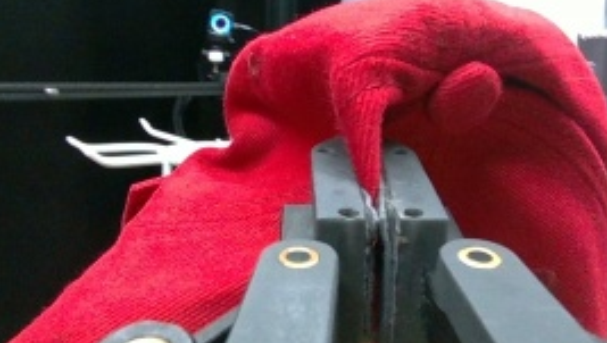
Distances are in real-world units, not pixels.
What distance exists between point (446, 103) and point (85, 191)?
122.6 centimetres

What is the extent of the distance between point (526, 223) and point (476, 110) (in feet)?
0.114

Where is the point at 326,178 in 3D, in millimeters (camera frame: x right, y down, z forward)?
(4, 1, 95)

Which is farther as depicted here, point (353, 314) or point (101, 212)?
point (101, 212)

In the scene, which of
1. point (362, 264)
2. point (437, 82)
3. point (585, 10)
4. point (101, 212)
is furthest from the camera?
point (585, 10)

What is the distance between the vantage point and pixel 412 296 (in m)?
0.084

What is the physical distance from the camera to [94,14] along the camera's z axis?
114.7 cm

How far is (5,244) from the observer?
1.103m

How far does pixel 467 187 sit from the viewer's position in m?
0.139

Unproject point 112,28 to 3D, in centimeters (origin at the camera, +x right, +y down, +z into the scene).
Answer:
(-45.9, -34.6, 118.3)

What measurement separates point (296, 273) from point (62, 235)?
1.258 metres

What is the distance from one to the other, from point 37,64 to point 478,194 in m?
1.165

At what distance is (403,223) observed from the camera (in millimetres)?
81

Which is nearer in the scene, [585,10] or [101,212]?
[101,212]

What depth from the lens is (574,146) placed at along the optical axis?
125 millimetres

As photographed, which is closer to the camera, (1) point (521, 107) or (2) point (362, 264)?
(2) point (362, 264)

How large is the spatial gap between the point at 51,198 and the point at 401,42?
121.2 centimetres

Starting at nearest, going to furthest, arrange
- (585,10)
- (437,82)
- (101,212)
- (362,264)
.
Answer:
(362,264)
(437,82)
(101,212)
(585,10)

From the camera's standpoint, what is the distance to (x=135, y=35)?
1.224 metres

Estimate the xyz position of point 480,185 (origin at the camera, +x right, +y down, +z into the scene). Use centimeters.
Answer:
(4.9, 0.4, 13.6)

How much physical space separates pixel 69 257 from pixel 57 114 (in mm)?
344

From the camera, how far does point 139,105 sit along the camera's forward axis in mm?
1262

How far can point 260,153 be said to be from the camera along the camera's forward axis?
161 mm
